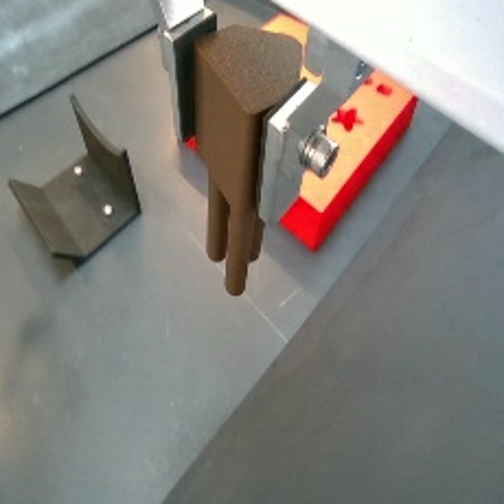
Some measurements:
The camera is 302 mm above the work surface.
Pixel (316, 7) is 266 mm above the work surface.
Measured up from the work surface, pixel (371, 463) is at 108 mm.
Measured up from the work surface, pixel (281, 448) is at 63 mm.
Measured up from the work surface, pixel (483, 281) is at 112 mm.
